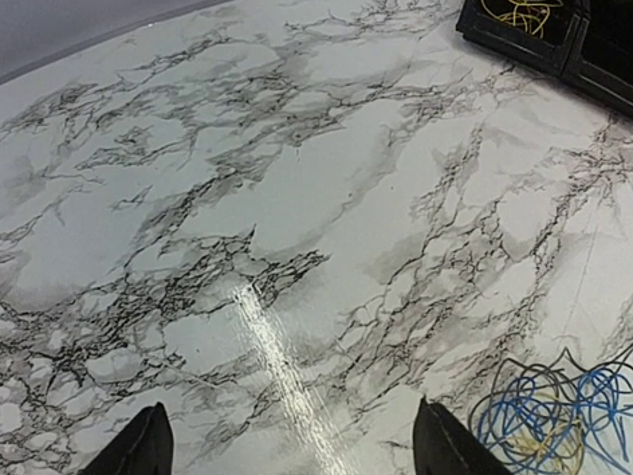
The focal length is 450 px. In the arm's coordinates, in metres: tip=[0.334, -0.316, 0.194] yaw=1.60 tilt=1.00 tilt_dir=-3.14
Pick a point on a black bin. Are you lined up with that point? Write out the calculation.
Black bin: pixel (543, 51)
Going straight down, the gripper lands at: (283, 445)
Error right in the image: about 0.265 m
Error up in the image: about 0.328 m
Image right, in the arm's axes = (cos(yaw), sin(yaw)) = (cos(1.60), sin(1.60)) = (-0.029, 1.000)
Image up, in the arm's axes = (-sin(yaw), cos(yaw)) = (-1.000, -0.029)
Move = error right * image right + error up * image up = 0.265 * (-0.029, 1.000) + 0.328 * (-1.000, -0.029) = (-0.336, 0.255) m
New position = tip + move = (0.334, -0.316) + (-0.336, 0.255) = (-0.002, -0.061) m
Length of the move = sqrt((-0.336)^2 + 0.255^2) = 0.422 m
Lined up (within 0.02 m)? 0.422 >= 0.02, so no
